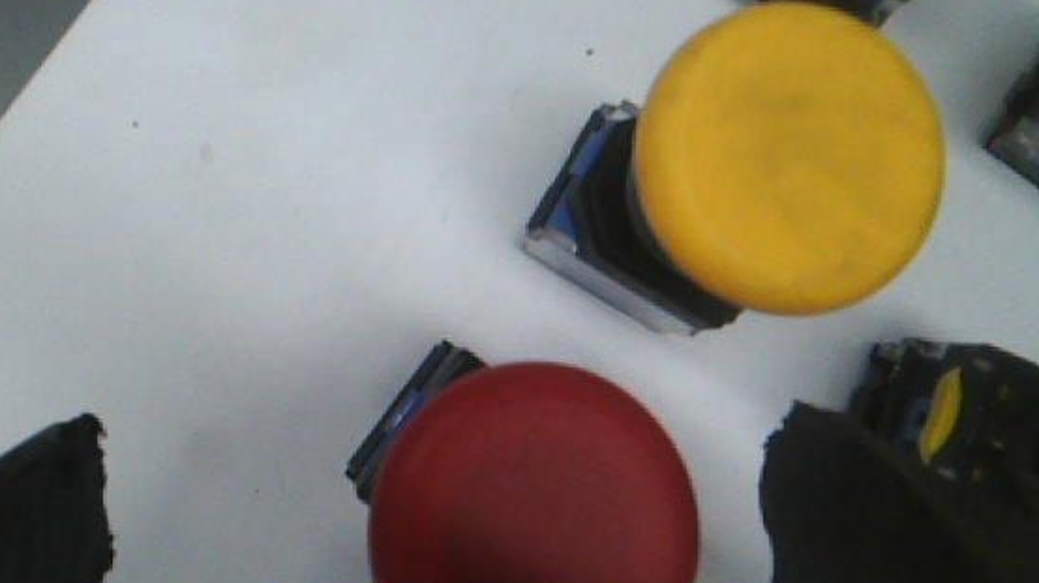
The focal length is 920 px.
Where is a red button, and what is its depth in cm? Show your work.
Position in the image: (533, 531)
Edges: (368, 536), (698, 536)
Span in the image = 698 - 368 = 330 px
True span ≈ 3.8 cm
Depth = focal length × true span / span in the image = 920 × 3.8 / 330 = 10.6 cm
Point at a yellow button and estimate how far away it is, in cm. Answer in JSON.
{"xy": [794, 158], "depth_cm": 11.1}
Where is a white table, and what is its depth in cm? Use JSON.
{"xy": [272, 141], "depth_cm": 18.1}
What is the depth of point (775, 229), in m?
0.110
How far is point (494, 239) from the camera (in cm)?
18.2
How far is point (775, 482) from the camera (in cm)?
10.3
